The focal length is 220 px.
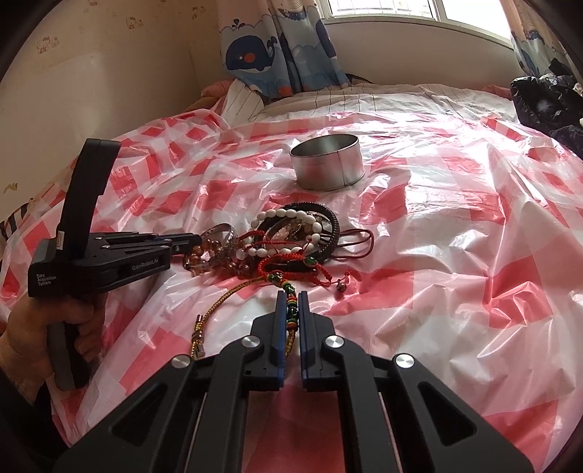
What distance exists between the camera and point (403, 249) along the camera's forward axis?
0.16 meters

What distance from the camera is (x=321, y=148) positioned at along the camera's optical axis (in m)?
0.33

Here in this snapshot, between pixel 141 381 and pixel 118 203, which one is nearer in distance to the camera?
pixel 141 381

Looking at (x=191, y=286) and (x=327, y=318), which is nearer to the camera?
(x=327, y=318)

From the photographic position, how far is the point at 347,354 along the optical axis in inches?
2.84

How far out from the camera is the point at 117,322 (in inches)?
6.01

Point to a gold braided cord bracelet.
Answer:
[220, 299]

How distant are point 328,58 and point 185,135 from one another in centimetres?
71.0

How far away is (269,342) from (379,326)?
6.3 cm

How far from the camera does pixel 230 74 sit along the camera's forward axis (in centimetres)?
81.1

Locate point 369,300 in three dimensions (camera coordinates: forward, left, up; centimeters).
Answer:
(13.6, -5.0, -3.7)

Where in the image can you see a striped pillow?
(240, 101)

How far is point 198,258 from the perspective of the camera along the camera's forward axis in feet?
0.68

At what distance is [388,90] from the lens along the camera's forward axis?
705 mm

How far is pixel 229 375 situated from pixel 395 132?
1.503 ft

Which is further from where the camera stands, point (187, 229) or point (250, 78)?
point (250, 78)

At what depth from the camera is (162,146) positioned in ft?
1.54

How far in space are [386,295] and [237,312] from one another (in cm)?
9.8

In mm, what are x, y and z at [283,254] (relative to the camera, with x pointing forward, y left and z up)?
(187, 8, -8)

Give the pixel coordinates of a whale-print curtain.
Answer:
(276, 47)
